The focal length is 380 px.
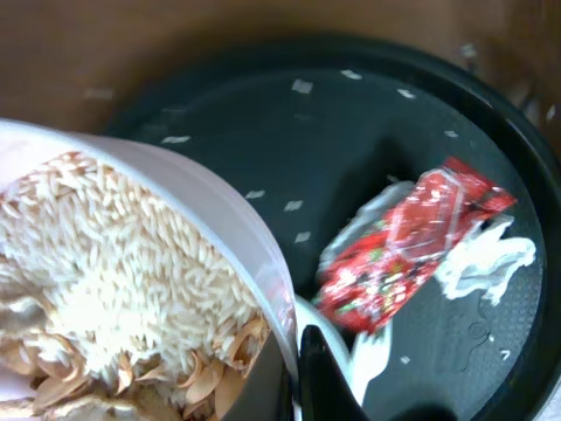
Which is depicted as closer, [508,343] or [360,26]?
[360,26]

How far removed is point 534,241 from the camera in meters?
0.247

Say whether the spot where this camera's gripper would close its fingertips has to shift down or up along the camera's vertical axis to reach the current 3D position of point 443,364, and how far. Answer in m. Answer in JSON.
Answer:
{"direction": "down", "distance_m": 0.083}

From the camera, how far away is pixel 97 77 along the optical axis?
0.757 feet

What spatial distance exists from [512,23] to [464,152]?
0.079 m

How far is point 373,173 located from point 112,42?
0.174m

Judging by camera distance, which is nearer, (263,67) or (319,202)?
(263,67)

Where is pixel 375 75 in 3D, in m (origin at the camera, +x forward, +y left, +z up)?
(0.222, -0.057, 0.080)

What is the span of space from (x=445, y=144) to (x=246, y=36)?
138 millimetres

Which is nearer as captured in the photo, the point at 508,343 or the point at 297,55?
the point at 297,55

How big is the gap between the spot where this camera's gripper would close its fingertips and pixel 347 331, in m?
0.179

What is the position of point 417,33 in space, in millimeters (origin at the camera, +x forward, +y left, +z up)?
(220, -82, 105)

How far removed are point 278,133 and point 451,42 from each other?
11.7 cm

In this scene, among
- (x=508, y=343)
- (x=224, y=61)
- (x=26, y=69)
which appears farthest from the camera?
(x=508, y=343)

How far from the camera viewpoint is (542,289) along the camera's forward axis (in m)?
0.259

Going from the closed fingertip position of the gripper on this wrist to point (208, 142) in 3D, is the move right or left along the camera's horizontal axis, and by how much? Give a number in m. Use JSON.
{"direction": "left", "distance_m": 0.048}

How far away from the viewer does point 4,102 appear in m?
0.236

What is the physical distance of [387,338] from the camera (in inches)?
10.60

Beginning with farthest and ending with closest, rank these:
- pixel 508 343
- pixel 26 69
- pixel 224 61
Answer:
1. pixel 508 343
2. pixel 26 69
3. pixel 224 61

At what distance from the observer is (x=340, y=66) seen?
0.220 metres

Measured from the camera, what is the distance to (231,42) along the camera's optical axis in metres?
0.224

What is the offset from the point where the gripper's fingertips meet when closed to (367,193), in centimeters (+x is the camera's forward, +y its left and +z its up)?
(14.9, -5.3, 4.5)

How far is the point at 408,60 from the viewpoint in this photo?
0.205m

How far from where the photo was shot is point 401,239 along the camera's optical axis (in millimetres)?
233

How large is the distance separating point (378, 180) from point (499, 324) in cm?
14.6

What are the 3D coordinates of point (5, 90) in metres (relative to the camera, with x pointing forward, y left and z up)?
(0.234, 0.165, 0.072)

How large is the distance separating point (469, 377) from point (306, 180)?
20.0cm
